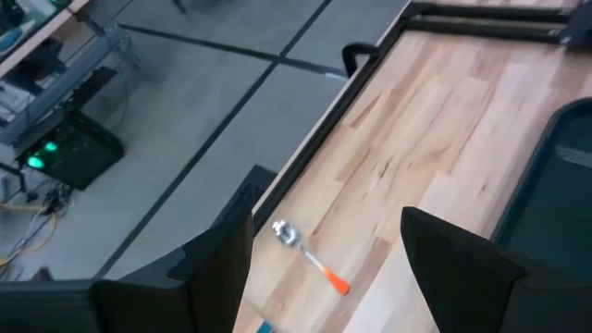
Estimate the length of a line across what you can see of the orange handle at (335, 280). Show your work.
Real span ≈ 5.3 cm
Opposite edges: (323, 268), (347, 292)
Span in pixels = √((347 − 323)² + (292 − 268)²) = 34 px
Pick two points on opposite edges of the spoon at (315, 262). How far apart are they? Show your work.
Real span ≈ 17.4 cm
Opposite edges: (275, 222), (346, 293)
Span in pixels = √((346 − 275)² + (293 − 222)²) = 100 px
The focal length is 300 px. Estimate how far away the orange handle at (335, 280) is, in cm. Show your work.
Depth = focal length × real span / span in pixels = 300 × 5.3 / 34 = 46.8 cm
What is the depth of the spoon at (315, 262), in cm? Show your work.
Depth = focal length × real span / span in pixels = 300 × 17.4 / 100 = 52.2 cm
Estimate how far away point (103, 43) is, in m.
2.678
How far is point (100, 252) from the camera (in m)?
1.978
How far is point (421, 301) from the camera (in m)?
0.420
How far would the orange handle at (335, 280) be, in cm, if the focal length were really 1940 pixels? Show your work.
Depth = focal length × real span / span in pixels = 1940 × 5.3 / 34 = 302.4 cm
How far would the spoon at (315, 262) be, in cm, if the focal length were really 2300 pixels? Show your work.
Depth = focal length × real span / span in pixels = 2300 × 17.4 / 100 = 400.2 cm
